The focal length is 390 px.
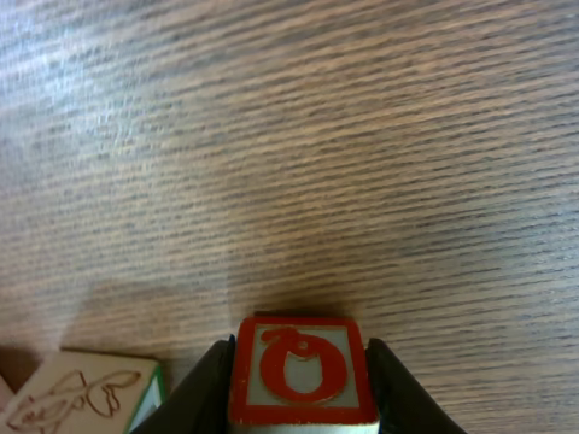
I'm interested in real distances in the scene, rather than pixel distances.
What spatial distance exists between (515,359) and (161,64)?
0.113m

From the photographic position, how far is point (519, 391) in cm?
10.9

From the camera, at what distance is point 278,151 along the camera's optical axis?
82mm

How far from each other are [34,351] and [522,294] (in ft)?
0.441

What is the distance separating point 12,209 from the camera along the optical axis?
0.094 metres

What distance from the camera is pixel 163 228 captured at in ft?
0.305

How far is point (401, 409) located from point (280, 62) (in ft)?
0.213

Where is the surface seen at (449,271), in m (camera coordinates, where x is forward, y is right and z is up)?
(0.092, 0.038, -0.013)

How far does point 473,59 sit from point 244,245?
0.062 metres

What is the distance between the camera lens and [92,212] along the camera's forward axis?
92mm

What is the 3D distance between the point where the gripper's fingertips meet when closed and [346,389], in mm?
18

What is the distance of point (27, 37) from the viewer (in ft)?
0.248

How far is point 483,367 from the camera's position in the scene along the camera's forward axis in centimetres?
10.5

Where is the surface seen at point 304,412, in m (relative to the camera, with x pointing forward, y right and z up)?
(0.075, 0.003, -0.038)

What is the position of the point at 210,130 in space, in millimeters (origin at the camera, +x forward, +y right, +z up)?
(81, -16, 18)

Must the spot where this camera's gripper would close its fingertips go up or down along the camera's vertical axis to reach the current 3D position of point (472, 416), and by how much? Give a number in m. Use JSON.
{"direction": "down", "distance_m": 0.025}

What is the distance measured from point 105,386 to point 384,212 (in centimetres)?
8.5

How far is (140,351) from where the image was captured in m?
0.112

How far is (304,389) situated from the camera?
79 mm

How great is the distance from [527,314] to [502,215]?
30 millimetres

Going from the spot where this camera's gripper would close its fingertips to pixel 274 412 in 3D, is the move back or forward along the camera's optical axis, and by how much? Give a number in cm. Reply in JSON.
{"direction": "back", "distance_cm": 2.0}

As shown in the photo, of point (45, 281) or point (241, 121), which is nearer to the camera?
point (241, 121)

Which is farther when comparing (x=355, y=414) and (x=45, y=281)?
(x=45, y=281)

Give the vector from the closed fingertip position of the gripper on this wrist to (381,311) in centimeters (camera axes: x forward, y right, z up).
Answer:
(0.4, 2.1, 1.0)

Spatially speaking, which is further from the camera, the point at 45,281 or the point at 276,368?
the point at 45,281
